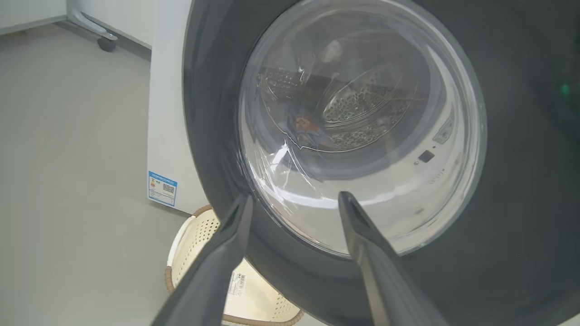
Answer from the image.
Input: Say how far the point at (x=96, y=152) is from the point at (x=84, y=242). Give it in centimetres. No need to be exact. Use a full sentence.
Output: The point at (x=96, y=152) and the point at (x=84, y=242) sit about 26 centimetres from each other.
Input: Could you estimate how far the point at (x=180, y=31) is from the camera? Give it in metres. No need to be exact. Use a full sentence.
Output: The point at (x=180, y=31) lies at roughly 0.29 metres from the camera.
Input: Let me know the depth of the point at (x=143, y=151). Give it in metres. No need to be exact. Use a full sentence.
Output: In this image, the depth of the point at (x=143, y=151) is roughly 0.65 metres.
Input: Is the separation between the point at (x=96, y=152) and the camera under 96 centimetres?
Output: yep
